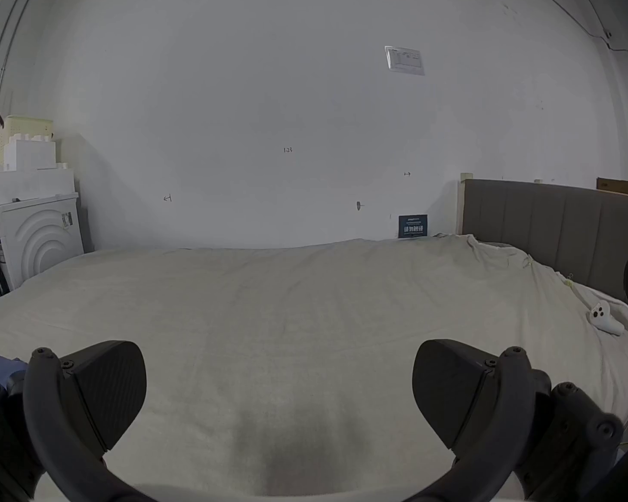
Tell me if point (153, 181) is nearer to the camera than 0.6 m. Answer yes or no. -> No.
Tell me if point (428, 99) is nearer to the camera than 0.6 m. Answer yes or no. -> No.
Tell me if point (419, 328) is nearer to the camera than 1 m. Answer yes or no. -> Yes.
Tell me if point (452, 235) is nearer to the camera than 0.6 m. Answer yes or no. -> No.
Tell me if point (251, 122) is nearer to the camera than 0.45 m. Answer yes or no. -> No.
Tell me if point (286, 180) is nearer to the camera than 2 m. Answer yes or no. -> Yes.
please estimate depth for point (72, 286)
Tell me briefly. -> About 0.555 m.
